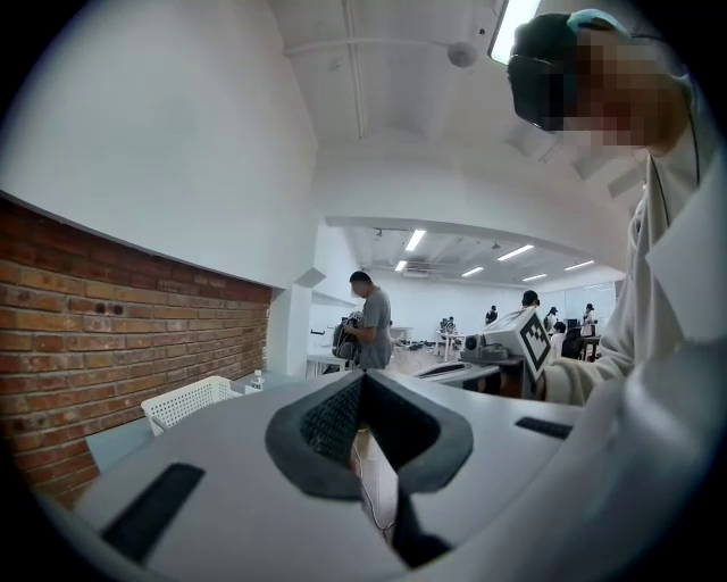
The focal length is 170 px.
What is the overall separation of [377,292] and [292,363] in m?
1.100

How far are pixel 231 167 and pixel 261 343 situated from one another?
1255 mm

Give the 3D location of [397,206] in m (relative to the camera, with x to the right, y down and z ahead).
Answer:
(0.315, -0.777, 1.537)

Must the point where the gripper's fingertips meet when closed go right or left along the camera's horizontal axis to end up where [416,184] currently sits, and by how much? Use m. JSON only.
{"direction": "right", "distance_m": 0.525}

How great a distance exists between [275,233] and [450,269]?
5.059m

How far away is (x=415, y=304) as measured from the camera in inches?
201.01

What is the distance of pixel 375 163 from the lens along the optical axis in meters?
1.615

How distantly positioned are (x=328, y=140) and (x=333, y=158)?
0.964 ft

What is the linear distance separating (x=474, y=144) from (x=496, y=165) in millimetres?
395

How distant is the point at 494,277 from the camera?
193.65 inches

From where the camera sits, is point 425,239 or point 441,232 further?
point 425,239

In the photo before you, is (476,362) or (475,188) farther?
(475,188)

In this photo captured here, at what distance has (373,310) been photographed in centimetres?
174.5

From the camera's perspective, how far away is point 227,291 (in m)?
0.890

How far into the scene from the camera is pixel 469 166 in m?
1.553

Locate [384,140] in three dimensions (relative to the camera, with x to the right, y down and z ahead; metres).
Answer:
(0.239, -1.739, 1.647)

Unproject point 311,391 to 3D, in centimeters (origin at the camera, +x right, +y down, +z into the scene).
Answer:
(-2.5, 5.0, 7.2)

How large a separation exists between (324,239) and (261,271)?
740mm

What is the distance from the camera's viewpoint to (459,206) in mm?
1504

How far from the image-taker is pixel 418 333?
4995 mm

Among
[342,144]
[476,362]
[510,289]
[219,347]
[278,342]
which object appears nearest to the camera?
[476,362]

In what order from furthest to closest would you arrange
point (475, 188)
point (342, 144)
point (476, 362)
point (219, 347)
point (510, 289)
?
point (510, 289), point (342, 144), point (475, 188), point (219, 347), point (476, 362)

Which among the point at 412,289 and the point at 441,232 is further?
the point at 412,289

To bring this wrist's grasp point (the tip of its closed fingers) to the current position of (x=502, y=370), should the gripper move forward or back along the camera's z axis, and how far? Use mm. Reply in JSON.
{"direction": "forward", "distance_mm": 30}

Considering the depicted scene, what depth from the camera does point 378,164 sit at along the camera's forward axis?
5.282 ft

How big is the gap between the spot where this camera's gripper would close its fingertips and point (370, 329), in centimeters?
164.4

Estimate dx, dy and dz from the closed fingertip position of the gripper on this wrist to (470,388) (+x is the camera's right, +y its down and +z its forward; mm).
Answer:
(97, 47, 28)
